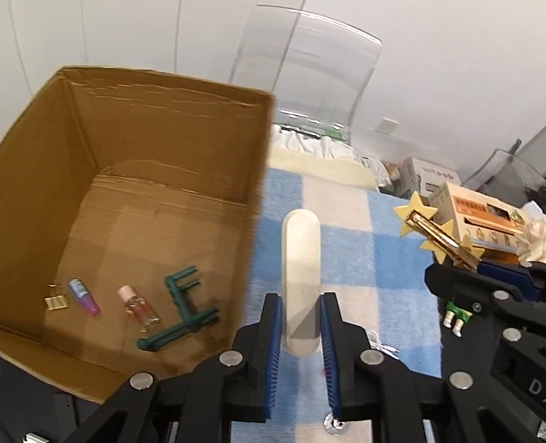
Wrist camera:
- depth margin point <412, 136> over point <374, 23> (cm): 48.2
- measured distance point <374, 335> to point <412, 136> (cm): 122.1
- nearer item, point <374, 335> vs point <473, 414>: point <473, 414>
